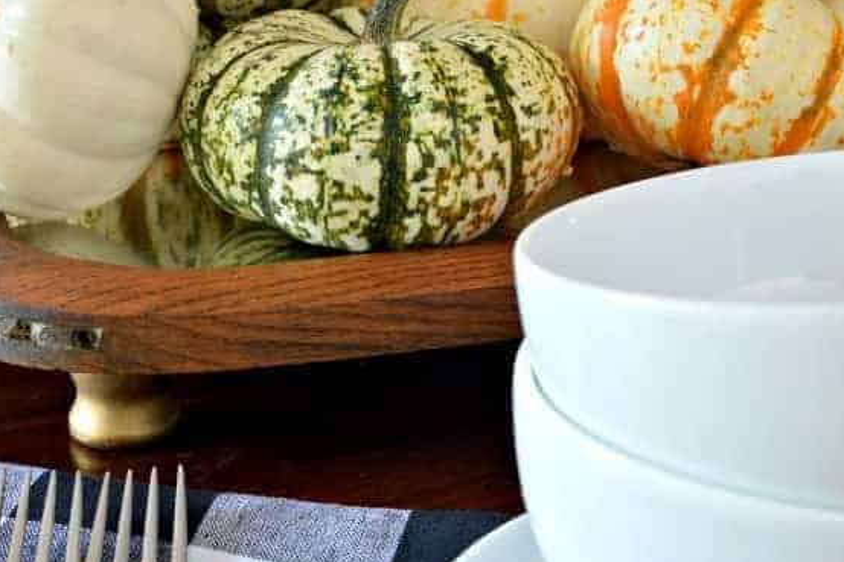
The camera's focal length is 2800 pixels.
Input: How far off is the green striped pumpkin at column 377, row 124 from whoever took this picture, in inches? No need to be exact. Say it as you would aloud.
Output: twenty-eight inches
Input: Give me the range from the camera to the white pumpkin at column 60, row 63. (Unit: inches) No need to be exact. Say it as you would aloud.
Output: twenty-nine inches
